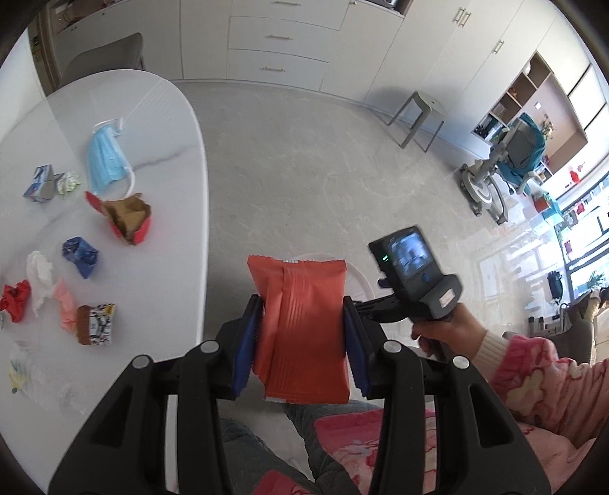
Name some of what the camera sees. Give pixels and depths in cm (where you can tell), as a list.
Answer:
- orange-red snack wrapper (305,331): 9.8 cm
- blue face mask (105,158)
- small blue box (40,183)
- white table (160,126): 30.1 cm
- patterned packet (95,324)
- stool (426,110): 128.2 cm

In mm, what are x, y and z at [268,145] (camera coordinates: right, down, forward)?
(-191, -622, 1317)

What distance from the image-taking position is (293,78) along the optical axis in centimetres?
152.3

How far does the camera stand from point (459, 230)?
55.56 inches

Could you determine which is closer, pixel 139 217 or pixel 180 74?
pixel 139 217

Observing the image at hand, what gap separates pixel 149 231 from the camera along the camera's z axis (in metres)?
0.235

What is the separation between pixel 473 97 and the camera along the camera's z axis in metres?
1.330

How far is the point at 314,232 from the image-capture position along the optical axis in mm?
1143

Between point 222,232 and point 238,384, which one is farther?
point 222,232

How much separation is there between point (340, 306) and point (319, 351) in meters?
0.024

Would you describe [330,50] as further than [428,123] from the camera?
No

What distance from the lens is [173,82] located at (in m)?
1.443

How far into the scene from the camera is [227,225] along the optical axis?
1.061m

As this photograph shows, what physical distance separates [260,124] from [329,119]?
0.528 metres

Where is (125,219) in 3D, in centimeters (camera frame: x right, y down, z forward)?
(-19.1, -3.1, 20.3)

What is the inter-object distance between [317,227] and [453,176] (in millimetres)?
1435

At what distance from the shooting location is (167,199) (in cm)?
25.5

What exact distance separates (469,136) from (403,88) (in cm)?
95.3
